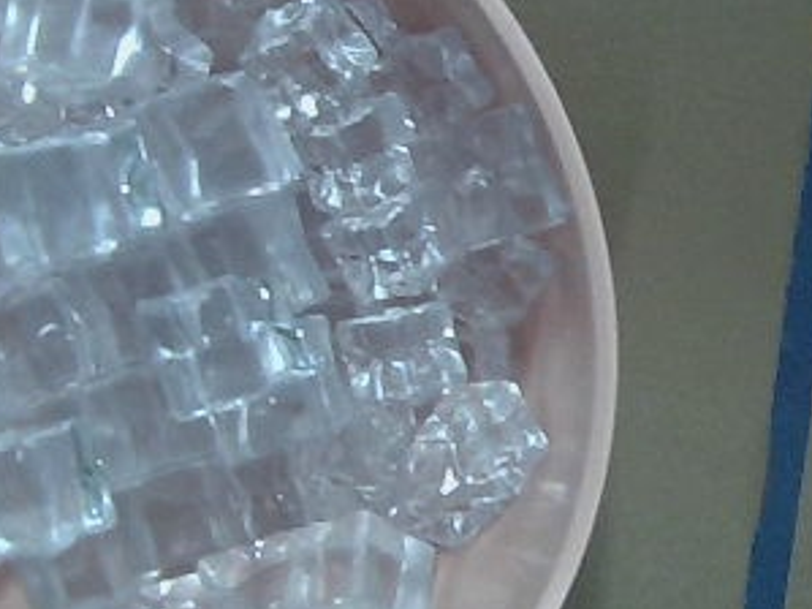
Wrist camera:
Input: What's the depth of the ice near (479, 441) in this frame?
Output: Maybe 10.3 in.
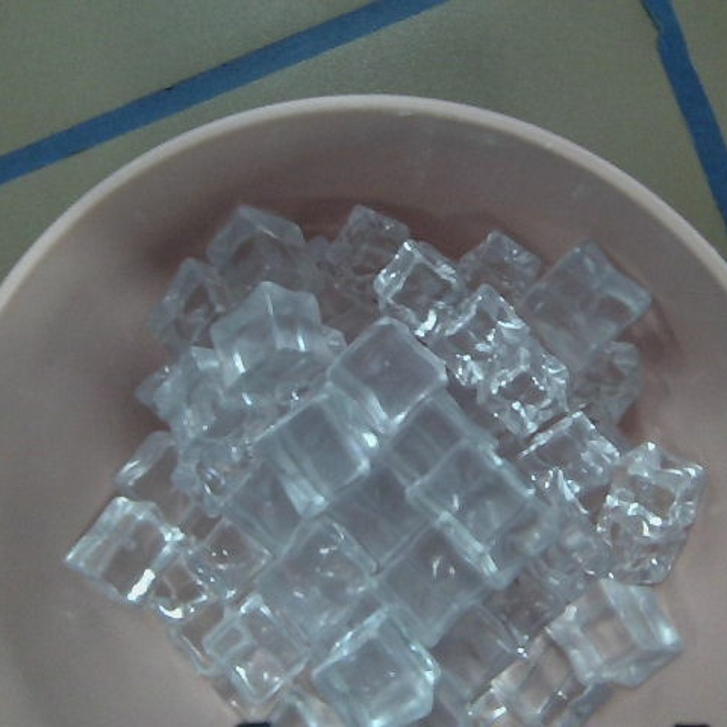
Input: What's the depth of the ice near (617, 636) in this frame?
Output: Maybe 7.6 in.
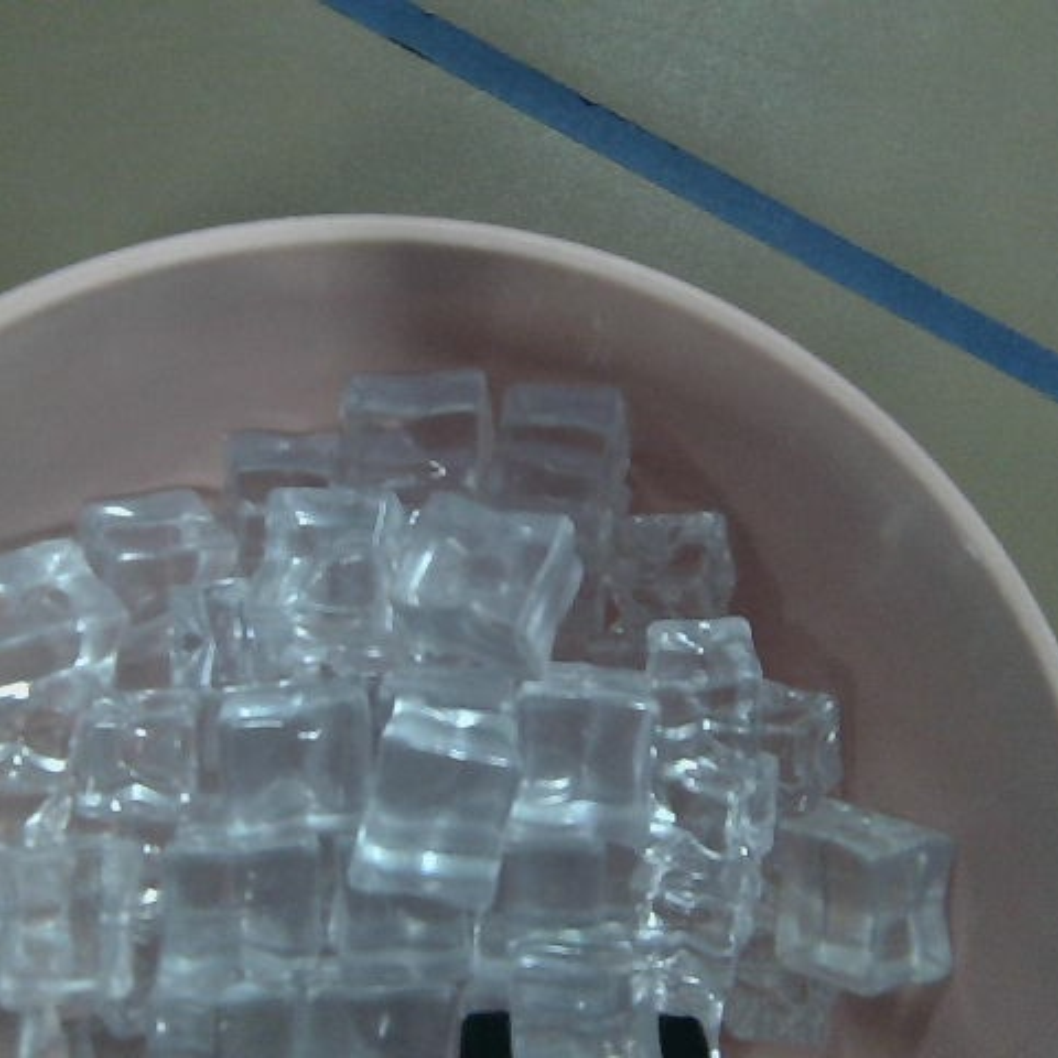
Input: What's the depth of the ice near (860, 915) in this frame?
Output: Maybe 6.7 in.
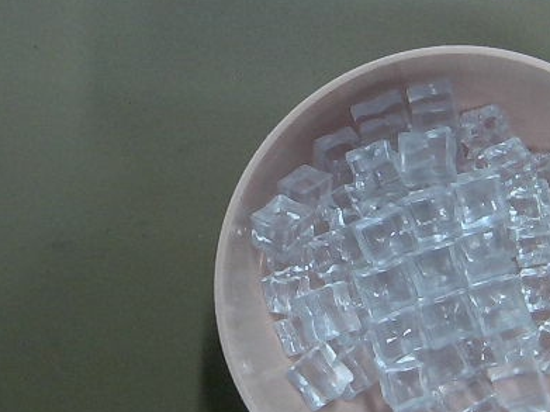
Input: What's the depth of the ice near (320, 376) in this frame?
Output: Maybe 12.7 in.
